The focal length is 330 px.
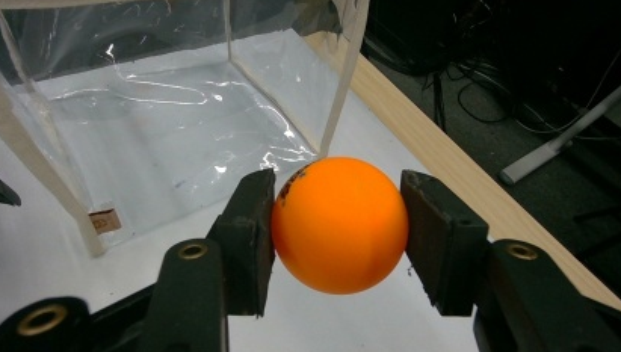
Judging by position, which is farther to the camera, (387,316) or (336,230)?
(387,316)

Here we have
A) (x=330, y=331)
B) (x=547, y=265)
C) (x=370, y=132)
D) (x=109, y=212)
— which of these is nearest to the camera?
(x=547, y=265)

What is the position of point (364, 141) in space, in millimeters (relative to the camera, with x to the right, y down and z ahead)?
(69, -44, 415)

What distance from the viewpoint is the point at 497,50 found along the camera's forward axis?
5.424 feet

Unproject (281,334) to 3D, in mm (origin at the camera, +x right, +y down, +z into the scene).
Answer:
(-24, 132, 272)

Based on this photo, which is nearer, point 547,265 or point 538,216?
point 547,265

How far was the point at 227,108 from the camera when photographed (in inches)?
15.91

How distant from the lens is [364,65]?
0.544 meters

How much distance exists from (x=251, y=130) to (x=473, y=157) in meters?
1.216

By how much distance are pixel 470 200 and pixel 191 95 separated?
0.373 meters

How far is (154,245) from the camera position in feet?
0.968

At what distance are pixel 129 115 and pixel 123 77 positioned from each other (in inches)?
2.50

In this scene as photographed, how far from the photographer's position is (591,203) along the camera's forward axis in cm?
131.3

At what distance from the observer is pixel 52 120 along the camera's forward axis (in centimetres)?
34.8

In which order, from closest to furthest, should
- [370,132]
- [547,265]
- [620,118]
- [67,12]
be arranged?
[547,265] → [67,12] → [370,132] → [620,118]

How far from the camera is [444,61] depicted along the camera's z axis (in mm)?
1609

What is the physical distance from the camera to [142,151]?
34.8 cm

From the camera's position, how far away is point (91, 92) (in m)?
0.377

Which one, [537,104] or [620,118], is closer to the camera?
[620,118]

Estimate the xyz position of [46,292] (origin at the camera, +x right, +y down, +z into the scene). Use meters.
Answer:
(-0.210, 0.092, 0.259)

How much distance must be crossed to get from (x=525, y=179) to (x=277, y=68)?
1303 mm

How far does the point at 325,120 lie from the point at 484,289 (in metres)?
0.288

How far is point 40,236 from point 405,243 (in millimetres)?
325
